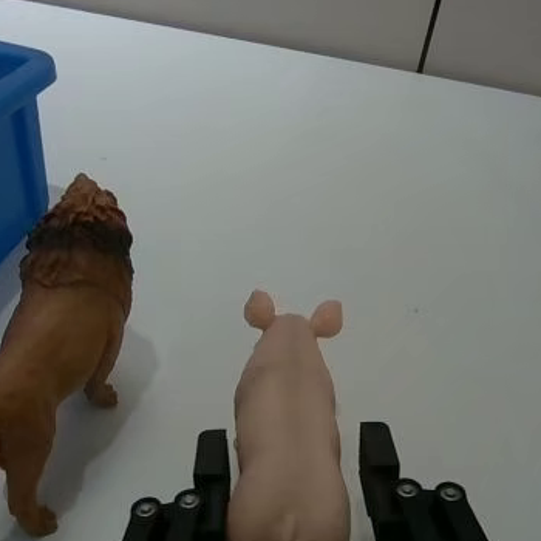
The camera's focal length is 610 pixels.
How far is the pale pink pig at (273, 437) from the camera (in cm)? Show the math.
Physical size ≈ 2.8 cm
Edges: (235, 437), (339, 437)
Size in pixels = 339 − 235 = 104 px
Distance = focal length × physical size / size in pixels = 610 × 2.8 / 104 = 16.4 cm
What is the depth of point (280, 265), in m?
0.29
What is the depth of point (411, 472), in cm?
20.8
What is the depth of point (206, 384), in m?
0.23
